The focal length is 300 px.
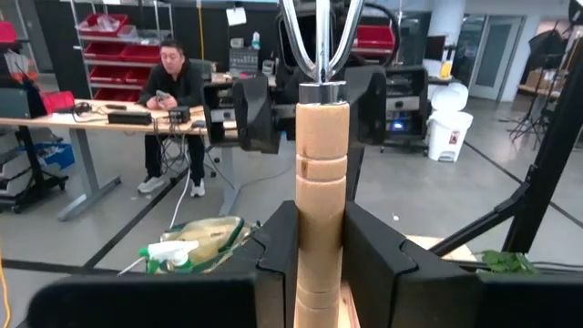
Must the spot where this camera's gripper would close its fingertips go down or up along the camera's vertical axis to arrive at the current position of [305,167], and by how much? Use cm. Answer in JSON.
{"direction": "up", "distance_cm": 1.9}

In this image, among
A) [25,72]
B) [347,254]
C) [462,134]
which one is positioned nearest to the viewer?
[347,254]

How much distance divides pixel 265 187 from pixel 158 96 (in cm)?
125.7

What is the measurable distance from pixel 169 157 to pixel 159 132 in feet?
3.402

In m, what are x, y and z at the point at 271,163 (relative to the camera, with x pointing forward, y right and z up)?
(3.482, -0.260, 0.036)

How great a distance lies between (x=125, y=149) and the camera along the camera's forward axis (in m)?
3.648

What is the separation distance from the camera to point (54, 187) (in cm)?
267.8

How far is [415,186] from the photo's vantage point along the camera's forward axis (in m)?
3.132

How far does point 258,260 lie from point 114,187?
126.27 inches

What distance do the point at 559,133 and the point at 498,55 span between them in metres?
5.964

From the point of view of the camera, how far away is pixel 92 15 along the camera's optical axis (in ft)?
13.858

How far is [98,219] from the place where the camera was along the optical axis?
2285 millimetres

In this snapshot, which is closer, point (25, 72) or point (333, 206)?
point (333, 206)

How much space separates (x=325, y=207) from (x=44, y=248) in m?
2.551

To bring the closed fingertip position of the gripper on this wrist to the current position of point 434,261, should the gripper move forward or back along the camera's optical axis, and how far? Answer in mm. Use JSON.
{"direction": "back", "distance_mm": 47}

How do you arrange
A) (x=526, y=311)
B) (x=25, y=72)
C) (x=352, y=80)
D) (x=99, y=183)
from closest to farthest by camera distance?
(x=526, y=311), (x=352, y=80), (x=25, y=72), (x=99, y=183)

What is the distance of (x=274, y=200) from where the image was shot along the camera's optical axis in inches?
105.96

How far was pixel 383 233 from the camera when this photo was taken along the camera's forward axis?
3.03 inches

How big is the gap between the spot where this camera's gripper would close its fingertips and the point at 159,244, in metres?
0.472

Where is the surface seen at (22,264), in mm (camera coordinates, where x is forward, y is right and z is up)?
(1803, -1678, -606)

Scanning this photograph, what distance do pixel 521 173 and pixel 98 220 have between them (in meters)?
4.454

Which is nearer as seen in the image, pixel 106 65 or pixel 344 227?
pixel 344 227

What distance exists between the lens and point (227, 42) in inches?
184.92

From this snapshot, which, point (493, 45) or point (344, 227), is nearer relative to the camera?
point (344, 227)

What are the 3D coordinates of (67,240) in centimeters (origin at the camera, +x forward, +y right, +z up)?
(203.4, -157.9, -51.3)

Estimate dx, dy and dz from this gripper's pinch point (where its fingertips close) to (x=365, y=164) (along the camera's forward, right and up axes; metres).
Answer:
(3.539, 0.877, 0.046)

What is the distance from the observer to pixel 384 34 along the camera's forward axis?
433.3cm
